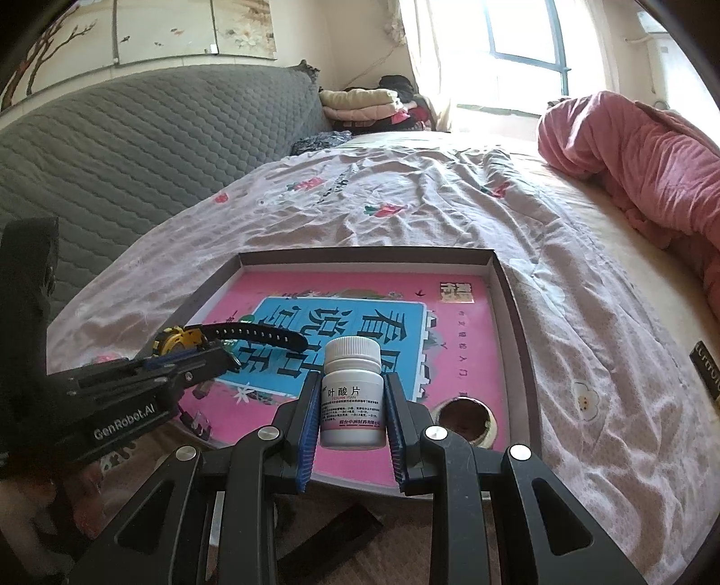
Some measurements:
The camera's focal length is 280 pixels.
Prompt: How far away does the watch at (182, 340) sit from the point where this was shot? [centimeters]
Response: Approx. 21.1 centimeters.

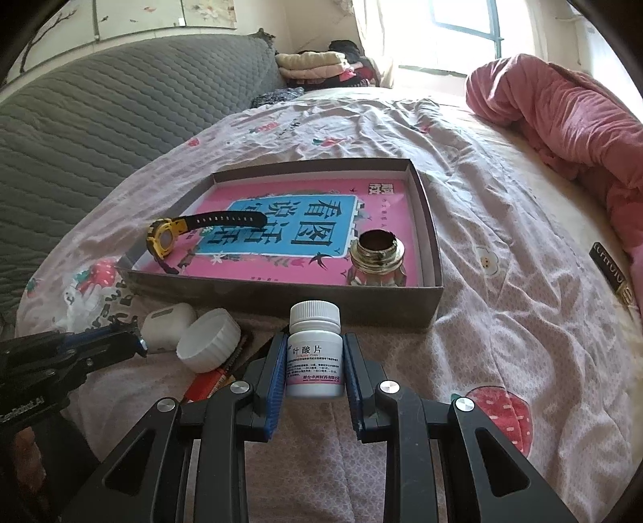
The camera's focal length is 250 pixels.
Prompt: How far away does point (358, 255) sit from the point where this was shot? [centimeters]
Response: Approx. 16.2 centimeters.

